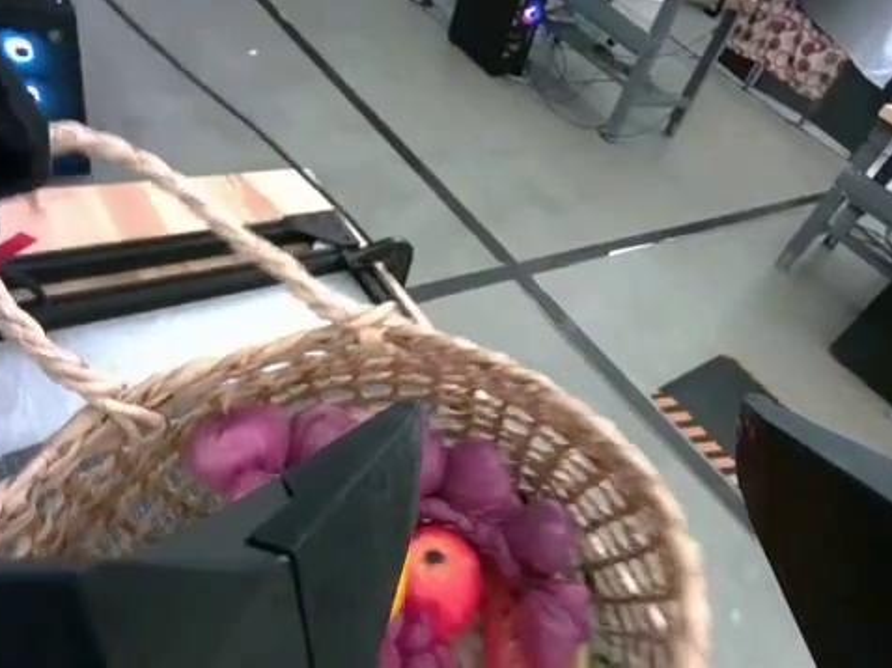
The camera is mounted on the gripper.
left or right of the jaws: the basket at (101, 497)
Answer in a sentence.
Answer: Relative to my fingers, the basket is on my left.
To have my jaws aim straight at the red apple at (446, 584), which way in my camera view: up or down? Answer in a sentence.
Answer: Seen from the hand camera, aiming at the red apple at (446, 584) calls for a shift down.
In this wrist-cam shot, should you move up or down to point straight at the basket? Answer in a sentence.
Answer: Per the wrist feed, pointing the jaws at the basket needs a move down.
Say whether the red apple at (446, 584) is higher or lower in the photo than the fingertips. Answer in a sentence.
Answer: In the photo, the red apple at (446, 584) appears lower than the fingertips.
